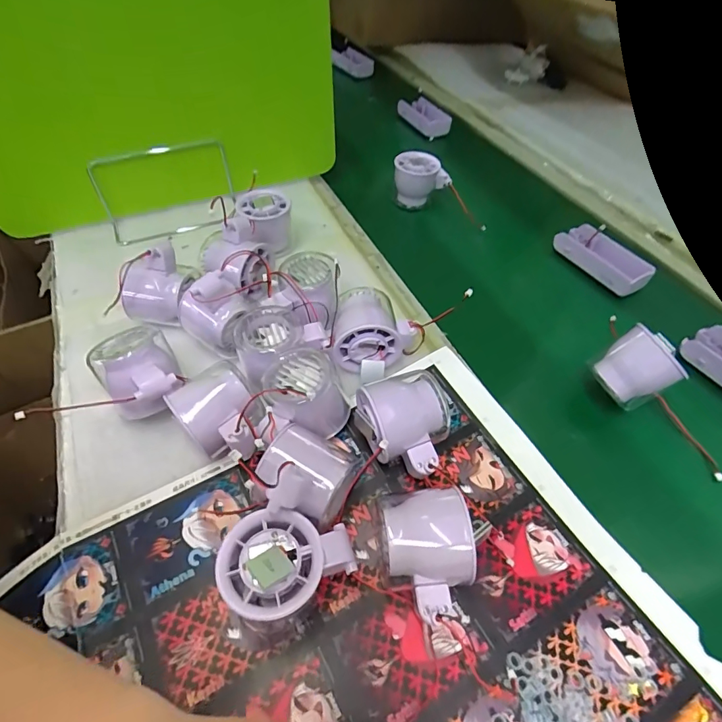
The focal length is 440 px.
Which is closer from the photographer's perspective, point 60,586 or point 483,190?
point 60,586

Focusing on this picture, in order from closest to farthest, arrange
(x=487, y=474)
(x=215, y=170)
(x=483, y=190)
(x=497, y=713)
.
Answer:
(x=497, y=713)
(x=487, y=474)
(x=215, y=170)
(x=483, y=190)

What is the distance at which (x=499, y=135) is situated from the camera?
0.819 m

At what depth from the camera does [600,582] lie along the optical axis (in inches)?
11.78

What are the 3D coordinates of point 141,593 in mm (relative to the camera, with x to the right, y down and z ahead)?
(-142, 151, 288)

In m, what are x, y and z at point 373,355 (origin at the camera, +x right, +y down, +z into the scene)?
(0.011, -0.005, 0.390)

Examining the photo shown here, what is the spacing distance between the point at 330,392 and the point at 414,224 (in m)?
0.411

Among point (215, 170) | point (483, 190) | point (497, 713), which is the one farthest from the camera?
point (483, 190)

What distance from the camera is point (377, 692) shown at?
25.7 centimetres

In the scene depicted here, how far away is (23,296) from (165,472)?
83.9cm

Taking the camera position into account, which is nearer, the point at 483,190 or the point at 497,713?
the point at 497,713

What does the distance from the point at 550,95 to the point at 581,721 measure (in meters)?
1.027

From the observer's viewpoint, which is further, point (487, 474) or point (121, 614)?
point (487, 474)

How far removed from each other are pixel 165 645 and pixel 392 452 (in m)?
0.185

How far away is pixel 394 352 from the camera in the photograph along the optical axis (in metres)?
0.391

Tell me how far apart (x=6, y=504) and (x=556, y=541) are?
1.056 metres

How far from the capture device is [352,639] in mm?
275

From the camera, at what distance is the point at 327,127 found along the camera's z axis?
642mm

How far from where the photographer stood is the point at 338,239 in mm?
543

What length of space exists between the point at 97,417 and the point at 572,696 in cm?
38.9

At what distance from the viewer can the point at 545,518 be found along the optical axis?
326 millimetres

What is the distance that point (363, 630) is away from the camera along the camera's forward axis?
27.8cm

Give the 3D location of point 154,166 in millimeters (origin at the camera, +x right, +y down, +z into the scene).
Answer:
(-270, -255, 582)
